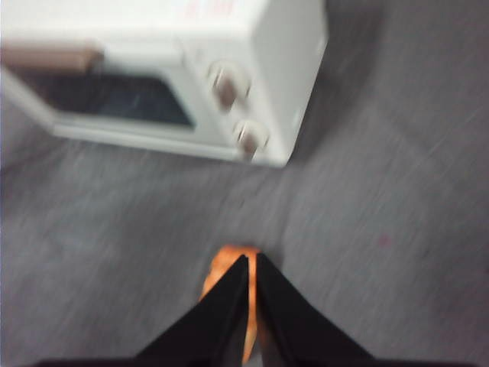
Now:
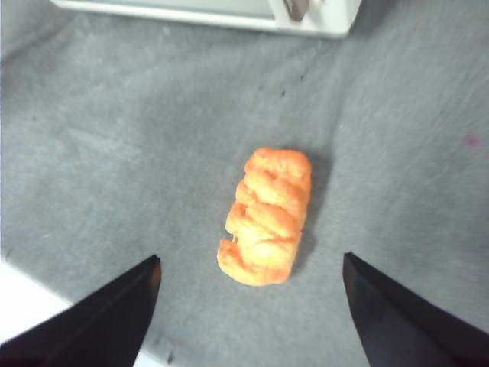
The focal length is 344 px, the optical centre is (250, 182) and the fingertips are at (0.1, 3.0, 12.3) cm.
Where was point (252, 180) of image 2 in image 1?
[218, 273]
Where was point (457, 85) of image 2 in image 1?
[370, 199]
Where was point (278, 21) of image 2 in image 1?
[235, 154]
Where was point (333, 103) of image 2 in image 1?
[281, 211]
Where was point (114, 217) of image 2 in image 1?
[94, 310]
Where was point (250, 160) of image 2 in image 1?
[216, 256]
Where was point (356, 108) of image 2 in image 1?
[299, 215]
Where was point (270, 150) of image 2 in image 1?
[233, 247]
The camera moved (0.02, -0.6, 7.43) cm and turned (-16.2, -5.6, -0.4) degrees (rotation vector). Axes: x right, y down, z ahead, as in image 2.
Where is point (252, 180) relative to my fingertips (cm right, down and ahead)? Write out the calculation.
In image 1: (218, 273)
Lens distortion: small
Corrected for the turn = (218, 273) rotated by (16.2, 5.6, 0.4) degrees = (252, 173)
Shift in y = 173 − 180 = -7 px, too small to triangulate
Estimated depth ≈ 26.6 cm
Right of the camera = (x − centre x) × depth / focal length = (252 − 250) × 26.6 / 344 = 0.2 cm
Down from the camera = (y − centre y) × depth / focal length = (180 − 182) × 26.6 / 344 = -0.2 cm
From the fingertips = (right, down, depth) − fingertips = (0.2, -0.2, 26.6) − (0.1, 3.0, 12.3) = (0.1, -3.2, 14.3) cm
Would closing now pinch that exact spot? no
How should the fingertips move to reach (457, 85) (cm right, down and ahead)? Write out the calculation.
In image 1: (370, 199)
Lens distortion: small
Corrected for the turn = (370, 199) rotated by (16.2, 5.6, 0.4) degrees = (413, 100)
Shift in x = 413 − 457 = -44 px
Pixels from centre = 413 − 250 = 163 px
Depth = (focal length × move right − pixels from centre × move ahead) / shift = (344 × 0.02 − 163 × 7.43) / (-44) = (6.88 − 1211.09) / (-44) = -1204.21 / (-44) = 27.4 cm
Right of the camera = (x − centre x) × depth / focal length = (457 − 250) × 27.4 / 344 = 16.5 cm
Down from the camera = (y − centre y) × depth / focal length = (85 − 182) × 27.4 / 344 = -7.7 cm
From the fingertips = (right, down, depth) − fingertips = (16.5, -7.7, 27.4) − (0.1, 3.0, 12.3) = (16.4, -10.7, 15.1) cm
Would closing now pinch that exact spot? no
